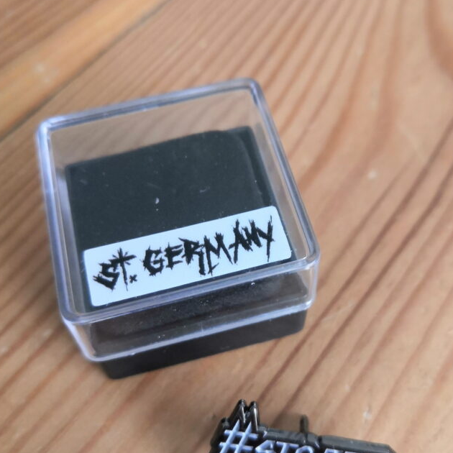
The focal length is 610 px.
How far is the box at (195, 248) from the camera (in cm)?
10.7
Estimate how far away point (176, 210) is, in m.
0.093
